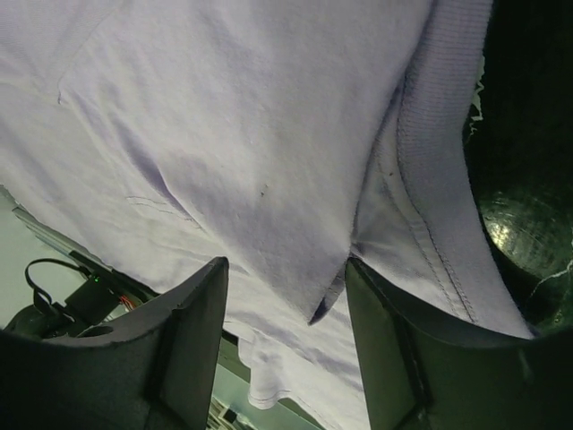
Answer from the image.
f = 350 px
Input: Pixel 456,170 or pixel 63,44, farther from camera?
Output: Pixel 63,44 lies farther out.
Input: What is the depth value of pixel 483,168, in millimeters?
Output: It's roughly 105 mm from the lens.
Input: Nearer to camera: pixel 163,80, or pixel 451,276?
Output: The closer one is pixel 451,276.
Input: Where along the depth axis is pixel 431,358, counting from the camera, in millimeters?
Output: About 61 mm from the camera.
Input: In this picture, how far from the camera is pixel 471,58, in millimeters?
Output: That's 87 mm.
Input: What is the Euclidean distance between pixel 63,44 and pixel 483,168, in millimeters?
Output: Close to 209 mm.
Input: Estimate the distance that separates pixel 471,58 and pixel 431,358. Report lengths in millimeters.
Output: That's roughly 72 mm.
